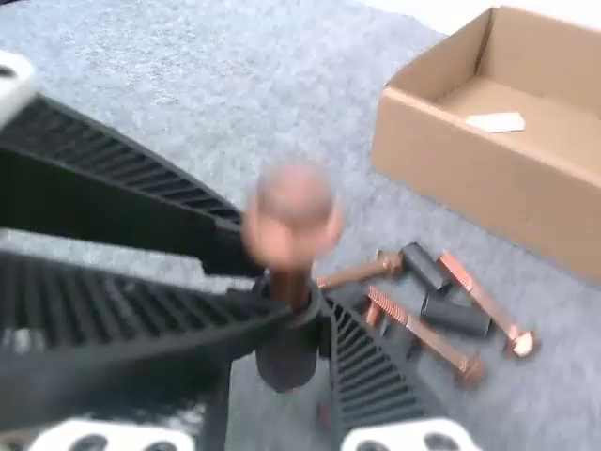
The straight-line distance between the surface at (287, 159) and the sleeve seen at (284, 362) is 22.7 cm.
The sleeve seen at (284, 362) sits 12.8 cm from the camera.
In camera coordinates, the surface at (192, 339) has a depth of 8.3 cm.
